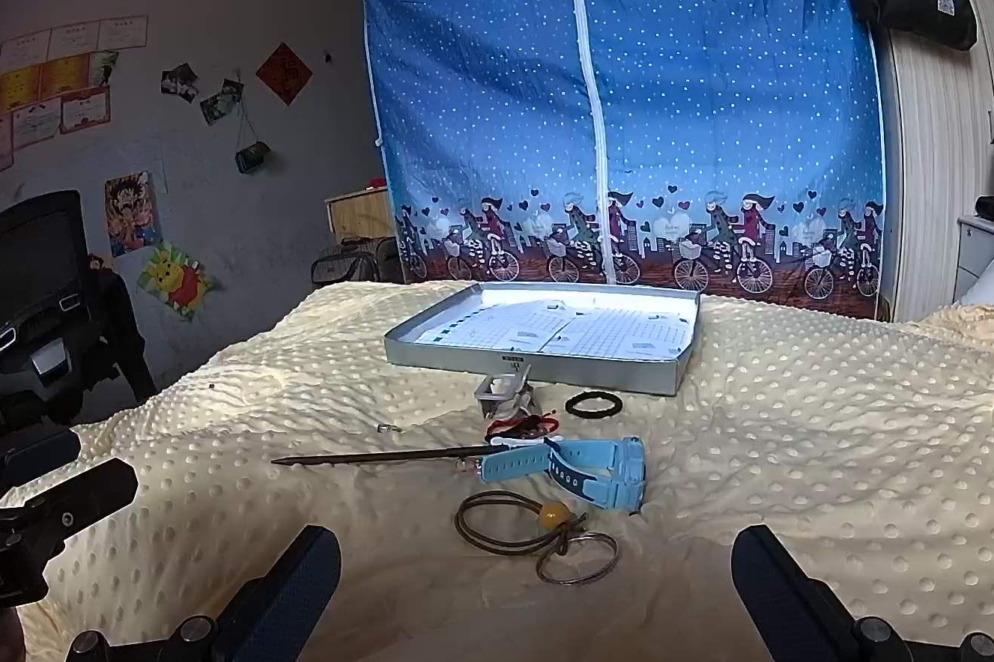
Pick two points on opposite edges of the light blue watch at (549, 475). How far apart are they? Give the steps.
Physical span ≈ 10.7 cm
Endpoints: (481, 475), (644, 475)
Span in the image = 644 - 481 = 163 px
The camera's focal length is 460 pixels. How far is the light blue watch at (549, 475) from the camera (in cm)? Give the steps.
Distance = focal length · physical span / span in the image = 460 · 10.7 / 163 = 30.2 cm
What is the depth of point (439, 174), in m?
1.315
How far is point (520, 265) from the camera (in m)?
1.357
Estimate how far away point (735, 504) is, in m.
0.265
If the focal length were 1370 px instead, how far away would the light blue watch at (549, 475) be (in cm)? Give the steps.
Distance = focal length · physical span / span in the image = 1370 · 10.7 / 163 = 89.9 cm
